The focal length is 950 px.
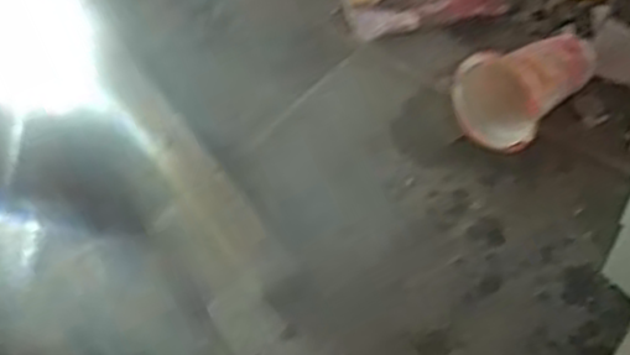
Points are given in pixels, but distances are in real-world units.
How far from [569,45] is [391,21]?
137 millimetres

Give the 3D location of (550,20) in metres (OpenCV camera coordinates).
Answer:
(0.182, -0.121, 0.734)

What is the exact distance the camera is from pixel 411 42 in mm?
721

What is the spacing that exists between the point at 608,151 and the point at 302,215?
8.70 inches

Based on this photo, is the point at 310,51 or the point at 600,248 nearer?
the point at 600,248

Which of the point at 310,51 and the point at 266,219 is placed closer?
the point at 266,219

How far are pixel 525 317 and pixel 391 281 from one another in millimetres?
90

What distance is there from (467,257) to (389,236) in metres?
0.054

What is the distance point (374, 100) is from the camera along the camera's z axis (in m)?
0.698

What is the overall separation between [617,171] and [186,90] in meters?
0.315

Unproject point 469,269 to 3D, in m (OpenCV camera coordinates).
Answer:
(0.103, 0.061, 0.626)

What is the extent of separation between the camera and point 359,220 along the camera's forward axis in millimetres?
648

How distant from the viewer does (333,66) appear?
0.714m

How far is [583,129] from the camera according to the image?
67.6cm

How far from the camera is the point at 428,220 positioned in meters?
0.646

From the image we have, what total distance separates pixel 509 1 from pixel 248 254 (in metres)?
0.294

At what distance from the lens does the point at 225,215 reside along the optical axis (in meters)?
0.640

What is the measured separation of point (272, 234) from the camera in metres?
0.641

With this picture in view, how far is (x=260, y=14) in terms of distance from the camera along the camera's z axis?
2.423 ft

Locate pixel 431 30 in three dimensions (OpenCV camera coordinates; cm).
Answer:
(8.9, -11.2, 72.6)

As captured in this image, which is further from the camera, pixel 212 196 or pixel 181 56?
pixel 181 56
